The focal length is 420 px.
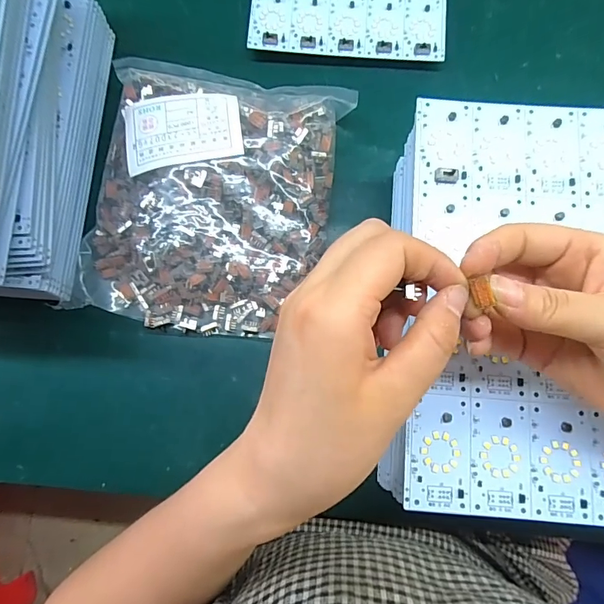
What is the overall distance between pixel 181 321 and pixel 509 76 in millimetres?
341

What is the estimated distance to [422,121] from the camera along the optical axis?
25.9 cm

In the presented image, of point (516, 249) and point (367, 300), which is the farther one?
point (516, 249)

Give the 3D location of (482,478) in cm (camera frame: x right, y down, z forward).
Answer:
(9.6, 9.4, 22.3)

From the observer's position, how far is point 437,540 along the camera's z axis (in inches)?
12.93

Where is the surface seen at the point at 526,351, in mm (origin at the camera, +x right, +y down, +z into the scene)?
(108, 24, 202)

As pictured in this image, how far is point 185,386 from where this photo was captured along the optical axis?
320mm

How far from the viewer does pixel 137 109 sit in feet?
1.02

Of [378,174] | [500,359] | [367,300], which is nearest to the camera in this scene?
[367,300]

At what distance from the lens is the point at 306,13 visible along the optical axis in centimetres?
35.7

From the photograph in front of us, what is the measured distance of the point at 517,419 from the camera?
0.23m

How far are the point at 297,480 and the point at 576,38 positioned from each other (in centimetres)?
42.7

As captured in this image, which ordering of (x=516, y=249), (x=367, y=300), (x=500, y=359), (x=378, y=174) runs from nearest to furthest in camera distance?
(x=367, y=300) < (x=516, y=249) < (x=500, y=359) < (x=378, y=174)

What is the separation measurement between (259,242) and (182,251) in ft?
0.19

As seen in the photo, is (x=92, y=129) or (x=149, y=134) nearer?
(x=149, y=134)

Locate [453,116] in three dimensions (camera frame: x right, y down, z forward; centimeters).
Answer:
(9.4, -11.4, 25.8)

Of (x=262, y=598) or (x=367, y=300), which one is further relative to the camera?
(x=262, y=598)

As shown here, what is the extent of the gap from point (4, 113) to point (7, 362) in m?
0.18

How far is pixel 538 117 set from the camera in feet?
0.85

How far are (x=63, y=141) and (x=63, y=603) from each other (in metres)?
0.30

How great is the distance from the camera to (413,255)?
0.16m

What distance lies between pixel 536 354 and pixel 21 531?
3.834 ft

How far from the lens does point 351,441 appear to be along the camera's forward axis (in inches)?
5.95
